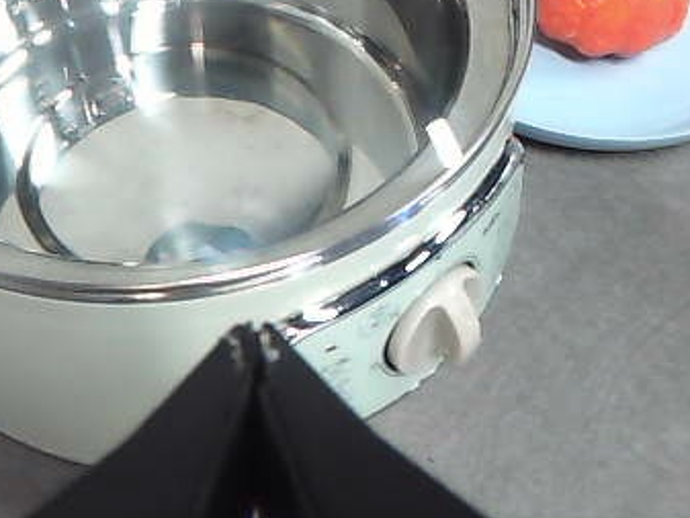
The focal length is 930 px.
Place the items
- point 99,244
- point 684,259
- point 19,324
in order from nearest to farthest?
point 19,324 < point 99,244 < point 684,259

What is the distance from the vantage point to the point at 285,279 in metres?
0.242

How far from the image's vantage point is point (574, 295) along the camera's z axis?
0.400m

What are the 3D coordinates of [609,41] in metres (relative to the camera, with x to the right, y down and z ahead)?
(0.124, -0.103, 0.445)

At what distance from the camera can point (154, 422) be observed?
0.100 m

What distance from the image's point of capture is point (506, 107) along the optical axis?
0.891ft

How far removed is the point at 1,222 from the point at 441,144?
0.560 ft

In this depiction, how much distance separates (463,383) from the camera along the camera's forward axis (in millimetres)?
376

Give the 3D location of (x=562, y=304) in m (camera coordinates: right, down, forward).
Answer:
(0.088, 0.018, 0.397)

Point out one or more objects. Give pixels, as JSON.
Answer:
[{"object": "glass lid", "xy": [152, 33]}]

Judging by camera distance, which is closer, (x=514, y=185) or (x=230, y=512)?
(x=230, y=512)

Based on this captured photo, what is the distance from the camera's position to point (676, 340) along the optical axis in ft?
1.279

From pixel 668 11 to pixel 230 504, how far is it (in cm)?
39.6

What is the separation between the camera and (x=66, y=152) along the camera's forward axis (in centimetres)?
36.7

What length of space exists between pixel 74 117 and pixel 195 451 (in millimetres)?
299

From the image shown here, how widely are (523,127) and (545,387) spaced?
0.124 metres

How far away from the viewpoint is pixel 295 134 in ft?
1.264

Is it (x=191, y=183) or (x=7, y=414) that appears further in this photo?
(x=191, y=183)
